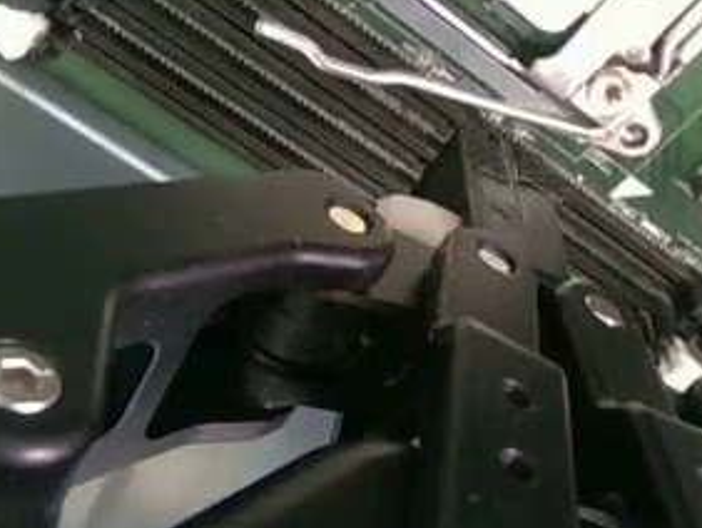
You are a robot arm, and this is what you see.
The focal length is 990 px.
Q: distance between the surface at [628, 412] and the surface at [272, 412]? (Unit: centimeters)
Best guess: 3.8 cm.

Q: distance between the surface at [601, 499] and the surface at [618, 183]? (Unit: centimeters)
Best guess: 11.3 cm.

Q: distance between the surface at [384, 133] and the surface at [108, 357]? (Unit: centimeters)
Best guess: 12.3 cm.

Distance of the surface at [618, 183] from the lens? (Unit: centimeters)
Around 19.8 cm.

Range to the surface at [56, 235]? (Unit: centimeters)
Depth: 8.7 cm.

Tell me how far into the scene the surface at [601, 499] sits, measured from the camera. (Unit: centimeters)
Somewhere near 9.7 cm.

